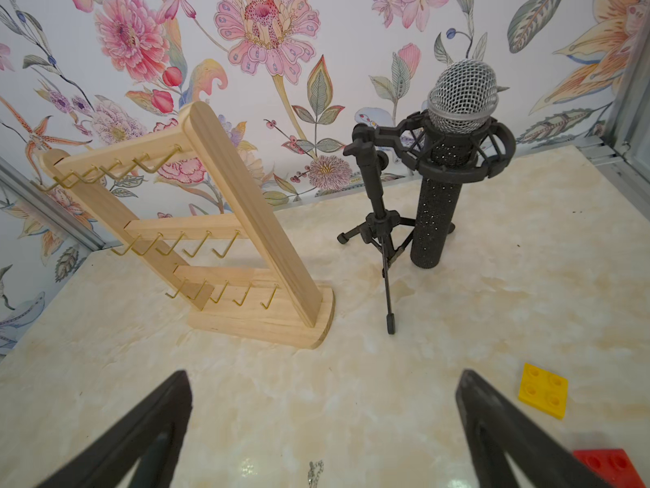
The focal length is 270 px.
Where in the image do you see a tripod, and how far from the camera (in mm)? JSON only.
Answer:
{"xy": [448, 168], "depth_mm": 223}

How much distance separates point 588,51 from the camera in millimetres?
371

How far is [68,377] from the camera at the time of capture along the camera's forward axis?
0.47 m

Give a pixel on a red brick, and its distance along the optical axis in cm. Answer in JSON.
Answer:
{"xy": [609, 466], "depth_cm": 20.5}

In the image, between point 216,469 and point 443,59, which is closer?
point 216,469

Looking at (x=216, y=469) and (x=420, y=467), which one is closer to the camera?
(x=420, y=467)

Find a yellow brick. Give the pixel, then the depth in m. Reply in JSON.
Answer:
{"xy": [543, 395], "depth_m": 0.248}

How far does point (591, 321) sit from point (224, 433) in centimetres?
41.4

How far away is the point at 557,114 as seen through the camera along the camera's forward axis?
43.0 cm

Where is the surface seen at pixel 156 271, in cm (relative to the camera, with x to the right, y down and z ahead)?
(-23.8, 3.6, 38.3)

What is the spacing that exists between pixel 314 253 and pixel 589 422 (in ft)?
1.17

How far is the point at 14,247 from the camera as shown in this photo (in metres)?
0.64

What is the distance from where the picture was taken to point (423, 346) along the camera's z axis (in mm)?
316

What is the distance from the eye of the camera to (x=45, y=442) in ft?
1.34

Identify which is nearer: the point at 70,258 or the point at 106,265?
the point at 106,265

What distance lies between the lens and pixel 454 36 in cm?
37.2

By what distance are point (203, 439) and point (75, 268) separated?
2.344 ft

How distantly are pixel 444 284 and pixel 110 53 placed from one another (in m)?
0.61

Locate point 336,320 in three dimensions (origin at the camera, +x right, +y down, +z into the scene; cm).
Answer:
(1.5, 9.6, 37.3)

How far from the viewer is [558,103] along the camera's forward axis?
1.374 feet
